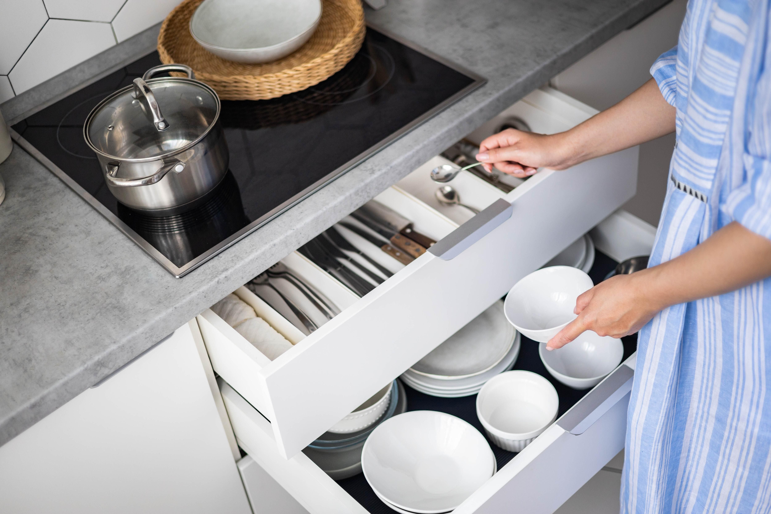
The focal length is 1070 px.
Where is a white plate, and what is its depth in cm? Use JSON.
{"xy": [464, 382], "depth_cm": 159.3}
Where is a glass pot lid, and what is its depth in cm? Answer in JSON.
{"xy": [150, 121], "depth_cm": 143.1}
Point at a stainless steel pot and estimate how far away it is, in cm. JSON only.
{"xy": [159, 141], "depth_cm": 142.3}
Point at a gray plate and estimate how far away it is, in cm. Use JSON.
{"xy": [349, 453], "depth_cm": 156.2}
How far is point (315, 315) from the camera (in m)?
1.54
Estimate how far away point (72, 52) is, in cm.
167.4
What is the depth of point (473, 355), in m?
1.65
